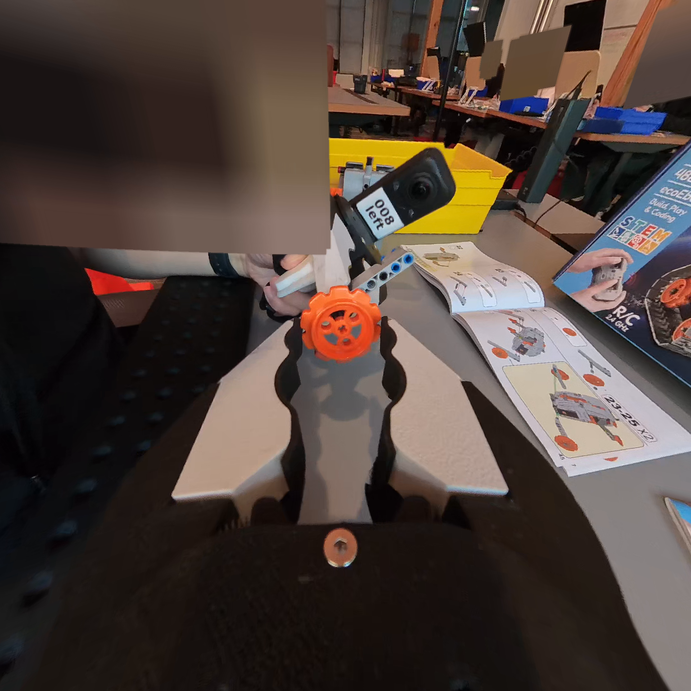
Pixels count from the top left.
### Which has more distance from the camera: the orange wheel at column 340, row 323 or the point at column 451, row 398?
The orange wheel at column 340, row 323 is deeper.

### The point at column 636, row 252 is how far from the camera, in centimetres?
I'd estimate 29.0 cm.

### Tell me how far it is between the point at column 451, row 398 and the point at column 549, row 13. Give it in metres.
I'd say 8.104 m.

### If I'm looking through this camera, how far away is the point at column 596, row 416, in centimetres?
Around 24.2 cm.

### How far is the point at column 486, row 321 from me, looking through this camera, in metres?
I'd say 0.313 m.

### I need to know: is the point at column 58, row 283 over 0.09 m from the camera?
yes

